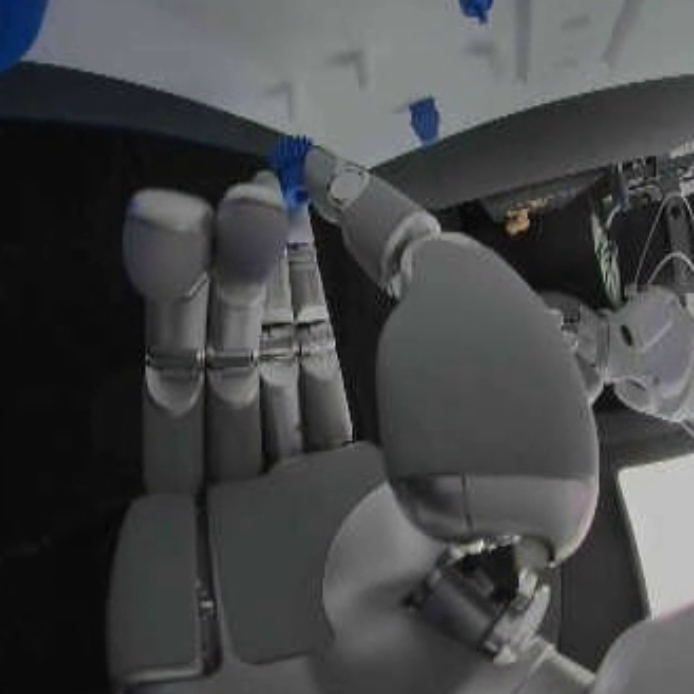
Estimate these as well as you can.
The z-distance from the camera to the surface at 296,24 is 3 inches.
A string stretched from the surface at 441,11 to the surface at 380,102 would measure 3 inches.
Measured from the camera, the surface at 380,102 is 6 inches away.
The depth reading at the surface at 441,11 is 3 inches.
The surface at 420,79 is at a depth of 5 inches.
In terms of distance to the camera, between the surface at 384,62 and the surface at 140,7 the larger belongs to the surface at 384,62.
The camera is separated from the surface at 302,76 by 5 inches.
